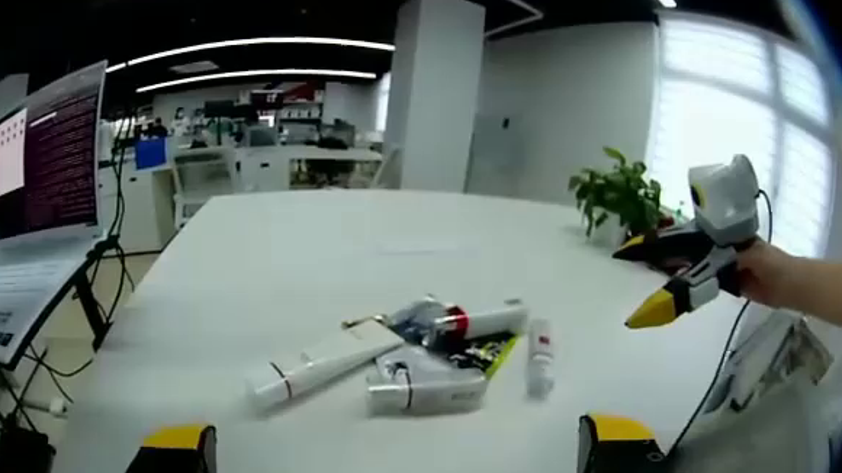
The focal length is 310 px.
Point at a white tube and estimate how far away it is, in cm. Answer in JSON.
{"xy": [276, 382], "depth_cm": 26.9}
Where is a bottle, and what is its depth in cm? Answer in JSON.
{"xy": [540, 382], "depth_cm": 32.4}
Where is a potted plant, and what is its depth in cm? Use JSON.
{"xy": [617, 193], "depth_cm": 78.2}
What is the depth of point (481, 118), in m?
3.481
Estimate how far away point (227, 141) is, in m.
4.258
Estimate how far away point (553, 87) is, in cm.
239.0
